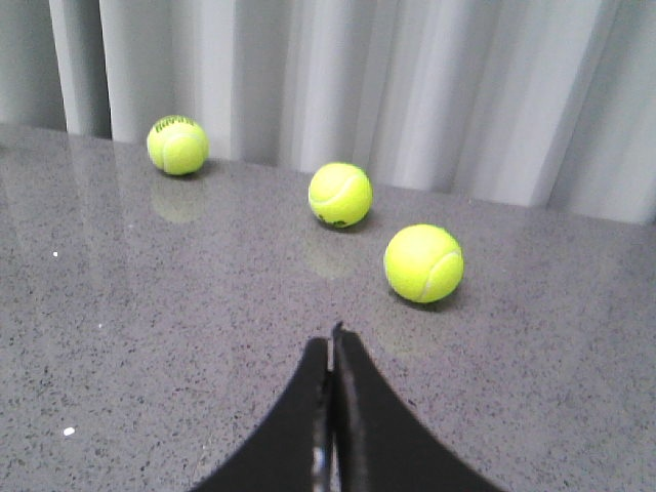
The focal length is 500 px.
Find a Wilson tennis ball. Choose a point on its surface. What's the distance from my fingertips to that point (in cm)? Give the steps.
Where the fingertips would meet: at (337, 372), depth ≈ 11.7 cm
Wilson tennis ball: at (340, 194), depth ≈ 50.9 cm
Ahead = object depth - fingertip depth = 50.9 - 11.7 = 39.2 cm
Right of the fingertips ≈ 1.3 cm
Down from the fingertips ≈ -7.2 cm
Total distance = √(ahead² + right² + down²) = √(39.2² + 1.3² + (-7.2)²) = 39.9 cm
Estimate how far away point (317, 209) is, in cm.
52.4
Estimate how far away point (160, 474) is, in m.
0.277
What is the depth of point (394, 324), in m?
0.410
